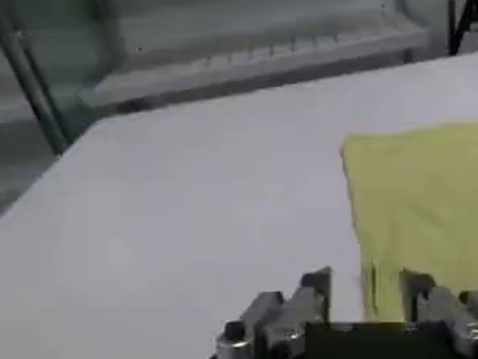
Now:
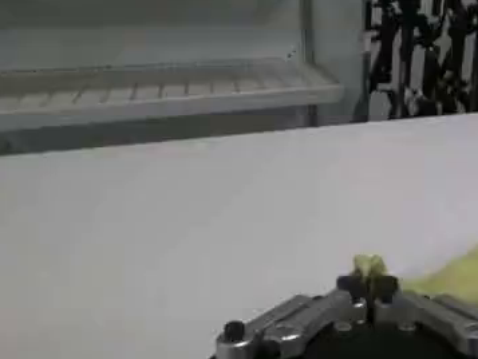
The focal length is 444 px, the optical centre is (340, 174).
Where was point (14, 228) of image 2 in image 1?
[190, 149]
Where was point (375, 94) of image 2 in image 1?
[468, 34]
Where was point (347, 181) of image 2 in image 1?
[421, 106]
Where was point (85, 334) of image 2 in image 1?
[244, 202]
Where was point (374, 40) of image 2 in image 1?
out of view
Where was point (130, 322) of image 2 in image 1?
[270, 196]
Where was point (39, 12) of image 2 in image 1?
out of view
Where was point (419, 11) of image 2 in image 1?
out of view
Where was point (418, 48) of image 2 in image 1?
out of view
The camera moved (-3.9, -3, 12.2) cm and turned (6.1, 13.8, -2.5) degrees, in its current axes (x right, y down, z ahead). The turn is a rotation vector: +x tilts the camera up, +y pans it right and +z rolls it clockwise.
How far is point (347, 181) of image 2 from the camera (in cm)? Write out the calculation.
Same point in image 1: (421, 106)
Lens distortion: small
Corrected for the turn = (421, 106) rotated by (-6.1, -13.8, 2.5) degrees = (315, 156)
Disparity in x = 315 - 347 = -32 px
Pixels from centre = 315 - 340 = -25 px
Depth = (focal length · move right - pixels from centre · move ahead) / disparity = (444 · (-3.9) - (-25) · 12.2) / (-32) = (-1731.6 - (-305)) / (-32) = -1426.6 / (-32) = 44.6 cm
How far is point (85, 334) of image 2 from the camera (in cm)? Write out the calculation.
Same point in image 1: (244, 202)
Lens distortion: small
Corrected for the turn = (244, 202) rotated by (-6.1, -13.8, 2.5) degrees = (119, 248)
Disparity in y = 248 - 334 = -86 px
Pixels from centre = 248 - 174 = 74 px
Depth = (focal length · move down - pixels from centre · move ahead) / disparity = (444 · (-3) - 74 · 12.2) / (-86) = (-1332 - 902.8) / (-86) = -2234.8 / (-86) = 26.0 cm
